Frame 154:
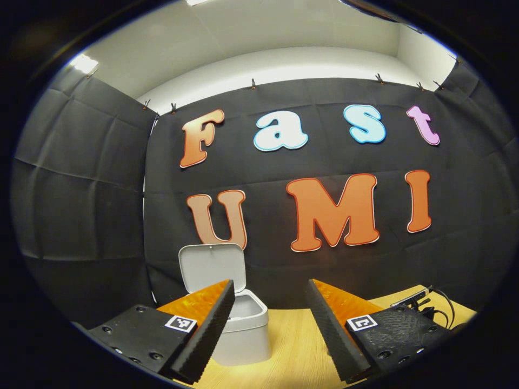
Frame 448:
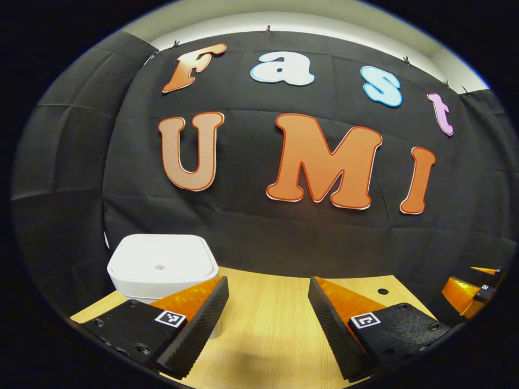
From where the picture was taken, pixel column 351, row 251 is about 54.7 cm away.
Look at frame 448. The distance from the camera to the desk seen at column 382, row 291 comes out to 46.6 cm.
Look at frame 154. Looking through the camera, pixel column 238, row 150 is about 83.1 cm away.
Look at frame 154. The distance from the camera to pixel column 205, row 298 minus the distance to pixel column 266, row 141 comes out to -69.8 cm.
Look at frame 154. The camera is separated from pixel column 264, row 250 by 70.4 cm.
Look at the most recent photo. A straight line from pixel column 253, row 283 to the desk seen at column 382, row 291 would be 54.6 cm long.
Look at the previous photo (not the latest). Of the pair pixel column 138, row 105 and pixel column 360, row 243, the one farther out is pixel column 138, row 105.
